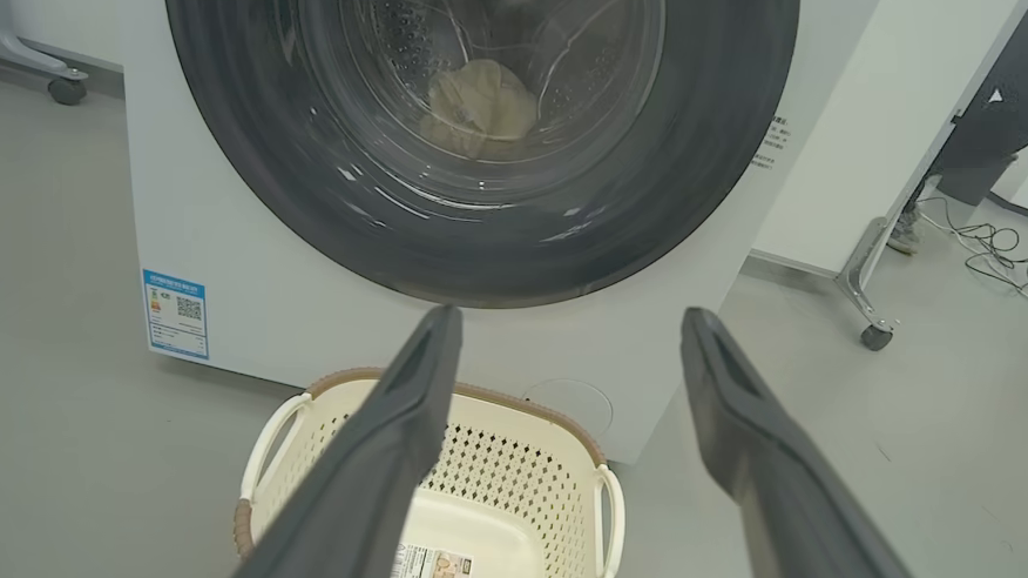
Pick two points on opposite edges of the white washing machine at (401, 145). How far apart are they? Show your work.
True span ≈ 58.2 cm
Opposite edges: (130, 145), (799, 145)
Span in the image = 799 - 130 = 669 px
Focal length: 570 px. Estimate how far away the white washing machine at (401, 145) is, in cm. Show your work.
Depth = focal length * true span / span in the image = 570 * 58.2 / 669 = 49.6 cm
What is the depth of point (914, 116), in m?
1.14
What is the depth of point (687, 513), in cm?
66.9
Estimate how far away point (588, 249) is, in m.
0.49
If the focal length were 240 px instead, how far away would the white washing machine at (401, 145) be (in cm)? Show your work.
Depth = focal length * true span / span in the image = 240 * 58.2 / 669 = 20.9 cm
